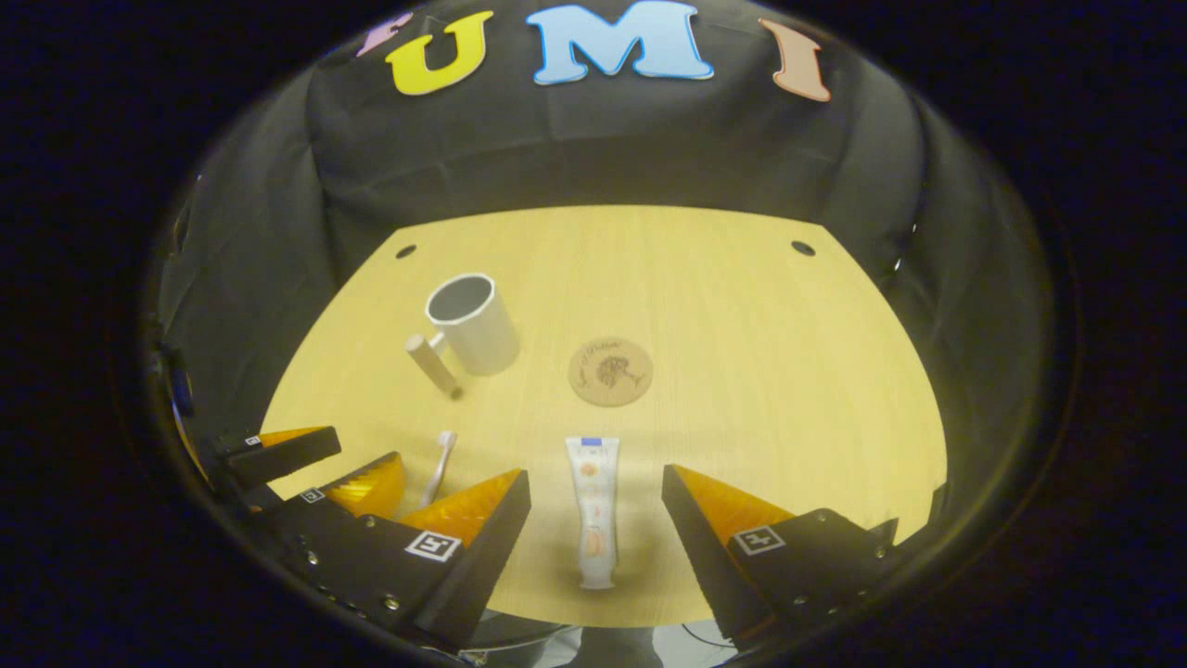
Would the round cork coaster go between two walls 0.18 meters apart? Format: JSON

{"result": true}

